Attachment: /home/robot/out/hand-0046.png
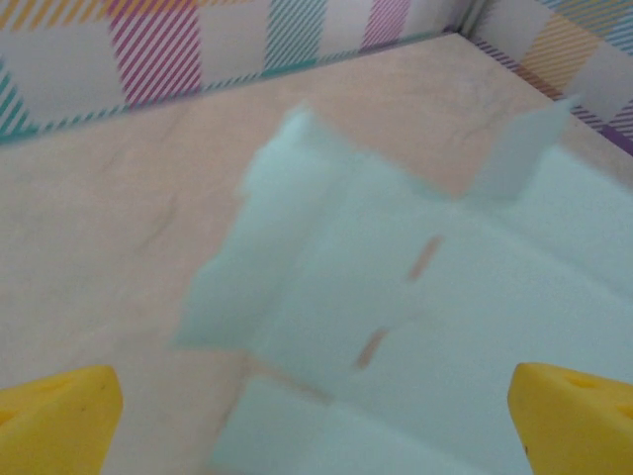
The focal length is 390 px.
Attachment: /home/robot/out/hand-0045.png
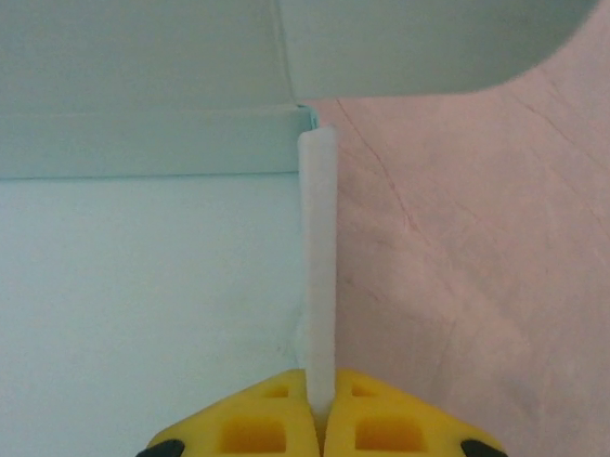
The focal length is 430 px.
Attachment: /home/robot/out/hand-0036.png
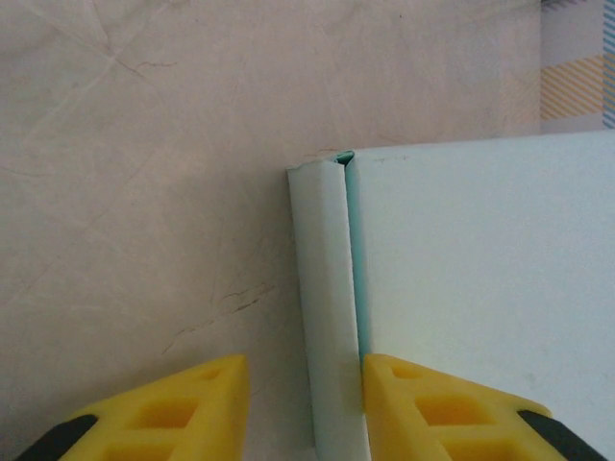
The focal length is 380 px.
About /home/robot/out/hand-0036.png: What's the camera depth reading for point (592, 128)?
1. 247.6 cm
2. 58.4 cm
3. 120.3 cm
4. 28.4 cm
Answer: 2
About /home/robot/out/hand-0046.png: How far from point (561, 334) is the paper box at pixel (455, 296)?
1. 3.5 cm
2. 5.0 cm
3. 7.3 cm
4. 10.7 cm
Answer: 2
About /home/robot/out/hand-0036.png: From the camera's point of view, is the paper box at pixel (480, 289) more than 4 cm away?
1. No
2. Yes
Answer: 2
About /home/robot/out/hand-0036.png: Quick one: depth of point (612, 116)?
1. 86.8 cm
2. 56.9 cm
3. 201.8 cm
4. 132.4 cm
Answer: 2
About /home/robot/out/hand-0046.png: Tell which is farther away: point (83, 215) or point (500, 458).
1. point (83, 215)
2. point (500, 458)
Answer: 1
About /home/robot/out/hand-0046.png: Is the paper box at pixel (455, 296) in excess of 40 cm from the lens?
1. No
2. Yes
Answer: 1
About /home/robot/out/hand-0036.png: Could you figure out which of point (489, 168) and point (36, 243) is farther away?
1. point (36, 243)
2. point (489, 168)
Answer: 2
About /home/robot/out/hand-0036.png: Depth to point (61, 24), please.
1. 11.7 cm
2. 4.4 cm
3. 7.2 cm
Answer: 3
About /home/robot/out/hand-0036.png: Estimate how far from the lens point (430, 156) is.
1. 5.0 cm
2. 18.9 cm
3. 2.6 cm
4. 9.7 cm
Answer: 4
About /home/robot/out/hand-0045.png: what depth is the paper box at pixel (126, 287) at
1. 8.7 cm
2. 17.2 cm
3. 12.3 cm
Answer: 3
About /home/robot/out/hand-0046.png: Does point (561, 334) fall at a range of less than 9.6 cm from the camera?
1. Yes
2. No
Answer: 2
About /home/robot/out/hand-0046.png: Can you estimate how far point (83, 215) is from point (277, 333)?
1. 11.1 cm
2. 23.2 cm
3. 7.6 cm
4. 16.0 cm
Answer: 2
